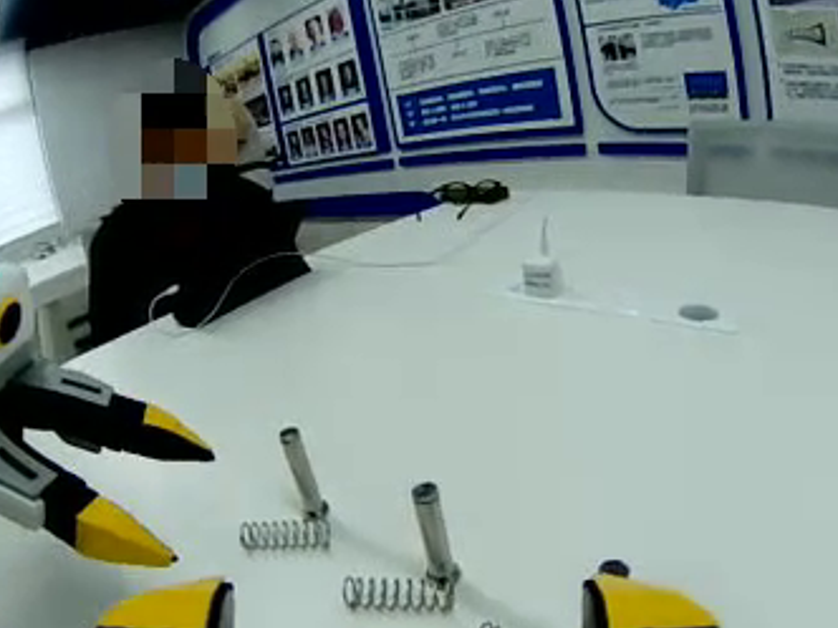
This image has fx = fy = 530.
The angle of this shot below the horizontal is 21 deg.
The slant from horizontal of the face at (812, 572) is 0 deg.
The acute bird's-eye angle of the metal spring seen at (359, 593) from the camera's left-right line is 8 deg.
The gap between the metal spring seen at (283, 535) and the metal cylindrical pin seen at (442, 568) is 6.7 cm.
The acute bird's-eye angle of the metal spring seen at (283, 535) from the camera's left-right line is 2 deg.
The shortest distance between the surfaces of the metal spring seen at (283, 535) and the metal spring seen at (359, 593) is 4.0 cm.
